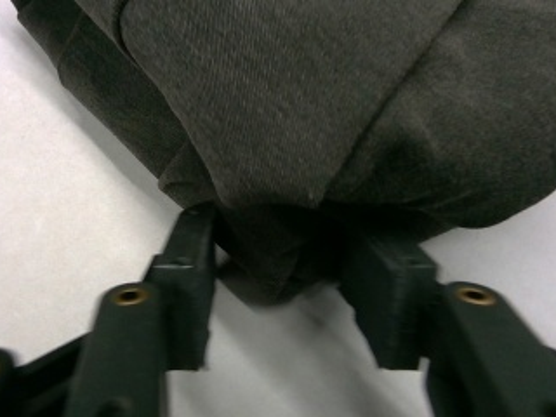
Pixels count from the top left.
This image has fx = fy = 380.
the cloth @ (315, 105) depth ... 2.5 inches
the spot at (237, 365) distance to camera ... 3.8 inches
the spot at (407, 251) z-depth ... 3.0 inches
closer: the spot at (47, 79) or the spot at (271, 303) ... The spot at (271, 303)
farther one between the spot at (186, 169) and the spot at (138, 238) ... The spot at (138, 238)
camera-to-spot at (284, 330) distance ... 4.0 inches
